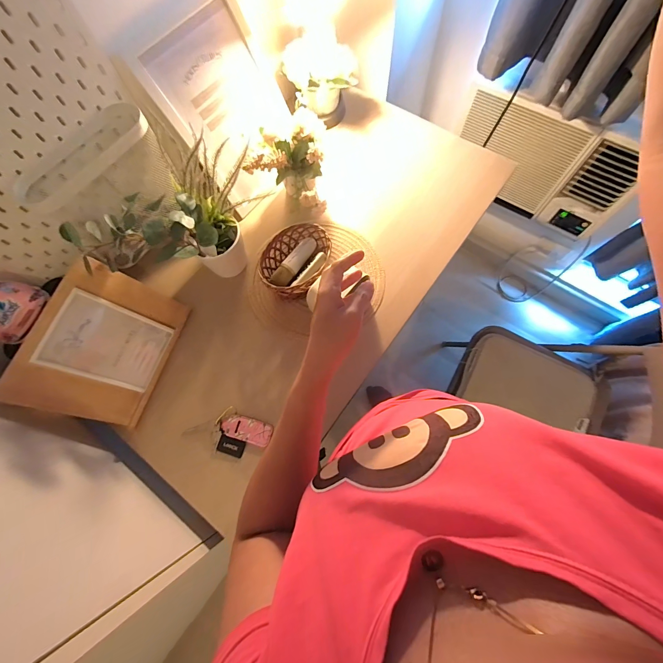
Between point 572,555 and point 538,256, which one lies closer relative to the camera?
point 572,555

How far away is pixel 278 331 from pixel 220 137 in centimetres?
40.4

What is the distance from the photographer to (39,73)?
42.5 cm

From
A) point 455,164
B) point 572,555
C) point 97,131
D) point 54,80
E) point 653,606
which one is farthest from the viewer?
point 455,164

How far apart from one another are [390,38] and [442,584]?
1020 millimetres

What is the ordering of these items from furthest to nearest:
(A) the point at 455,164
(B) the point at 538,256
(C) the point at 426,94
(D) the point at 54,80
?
(B) the point at 538,256, (C) the point at 426,94, (A) the point at 455,164, (D) the point at 54,80

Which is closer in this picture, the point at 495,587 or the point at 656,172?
the point at 495,587

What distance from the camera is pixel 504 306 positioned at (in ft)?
4.378

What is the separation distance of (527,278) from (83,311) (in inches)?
59.10

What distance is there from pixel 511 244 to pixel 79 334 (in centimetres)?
144.8

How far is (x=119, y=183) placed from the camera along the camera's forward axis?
0.598 meters

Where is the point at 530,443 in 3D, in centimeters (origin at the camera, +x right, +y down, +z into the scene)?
(14.1, 8.0, 22.4)

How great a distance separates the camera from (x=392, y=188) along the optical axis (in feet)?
2.499

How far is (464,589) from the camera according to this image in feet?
0.584

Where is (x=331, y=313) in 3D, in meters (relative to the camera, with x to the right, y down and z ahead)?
(0.000, -0.019, 0.331)

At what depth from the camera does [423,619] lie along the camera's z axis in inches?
6.96

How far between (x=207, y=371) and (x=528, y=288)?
1334mm

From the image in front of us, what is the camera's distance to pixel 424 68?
945mm

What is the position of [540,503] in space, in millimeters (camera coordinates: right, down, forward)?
(126, 104, 190)

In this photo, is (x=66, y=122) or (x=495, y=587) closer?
(x=495, y=587)

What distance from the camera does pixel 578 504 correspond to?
0.182 metres

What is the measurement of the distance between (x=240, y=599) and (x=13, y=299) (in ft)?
1.827

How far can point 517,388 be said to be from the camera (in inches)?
34.86
